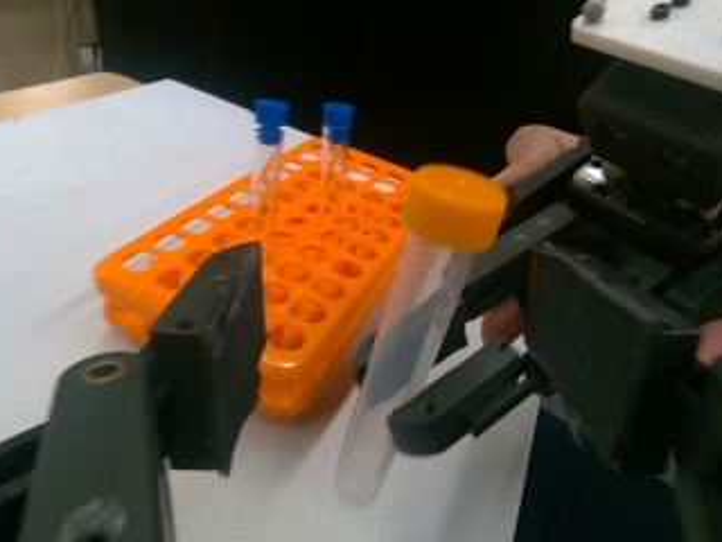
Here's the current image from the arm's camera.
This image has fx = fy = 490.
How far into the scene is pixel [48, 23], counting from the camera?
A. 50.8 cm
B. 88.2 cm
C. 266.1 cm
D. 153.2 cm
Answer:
D
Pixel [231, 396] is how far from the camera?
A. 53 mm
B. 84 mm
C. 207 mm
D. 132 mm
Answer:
B
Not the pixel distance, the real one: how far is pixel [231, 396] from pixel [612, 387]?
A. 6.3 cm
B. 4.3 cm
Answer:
A
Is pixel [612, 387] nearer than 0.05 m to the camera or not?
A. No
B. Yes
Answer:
A
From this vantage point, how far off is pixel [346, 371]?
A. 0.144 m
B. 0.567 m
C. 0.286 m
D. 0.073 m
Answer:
C
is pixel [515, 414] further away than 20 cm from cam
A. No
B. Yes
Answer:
B
